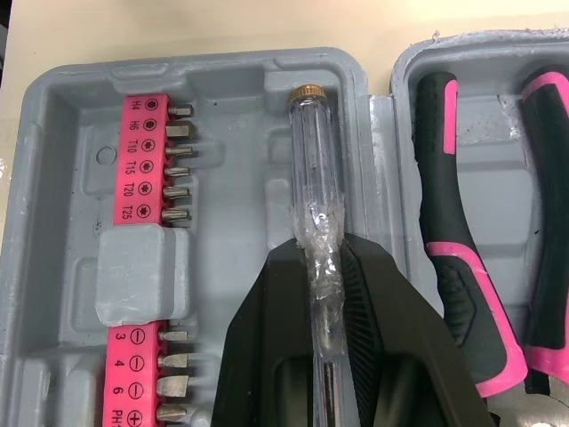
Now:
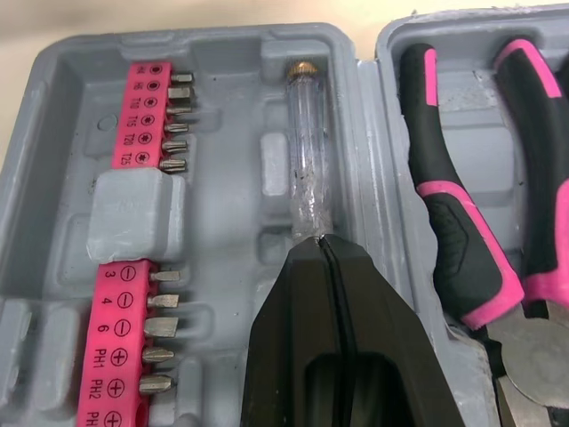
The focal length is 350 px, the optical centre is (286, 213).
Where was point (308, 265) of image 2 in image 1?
on the gripper
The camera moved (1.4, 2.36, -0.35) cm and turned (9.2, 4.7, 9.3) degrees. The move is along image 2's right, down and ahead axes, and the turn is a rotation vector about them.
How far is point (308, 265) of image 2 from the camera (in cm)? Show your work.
Same point in image 1: it moves with the camera, so can't triangulate
Depth ≈ 7.5 cm
